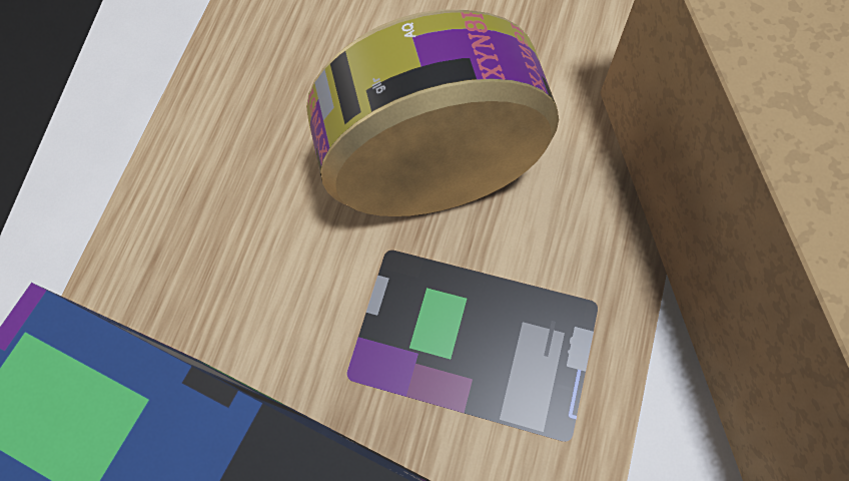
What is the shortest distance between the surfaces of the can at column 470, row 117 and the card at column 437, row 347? around 1.4 cm
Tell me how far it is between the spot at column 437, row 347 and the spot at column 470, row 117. around 9.2 cm
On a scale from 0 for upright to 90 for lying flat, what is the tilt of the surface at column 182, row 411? around 90°
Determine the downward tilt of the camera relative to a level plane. around 70°
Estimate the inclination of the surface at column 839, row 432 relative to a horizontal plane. around 90°
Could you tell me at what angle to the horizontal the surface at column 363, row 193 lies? around 90°
